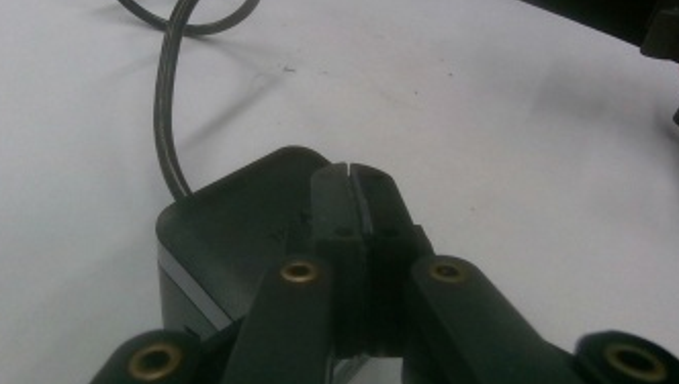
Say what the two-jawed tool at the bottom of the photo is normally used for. Gripping and picking up objects.
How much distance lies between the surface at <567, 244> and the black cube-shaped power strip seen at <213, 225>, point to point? 19.3 centimetres
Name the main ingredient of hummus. Chickpeas.
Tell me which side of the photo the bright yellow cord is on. Left, but it's dark grey, not yellow.
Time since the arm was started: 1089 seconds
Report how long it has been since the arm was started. It has been 1089 seconds since the arm was started.
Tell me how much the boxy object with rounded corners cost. I can't tell its price from the photo.
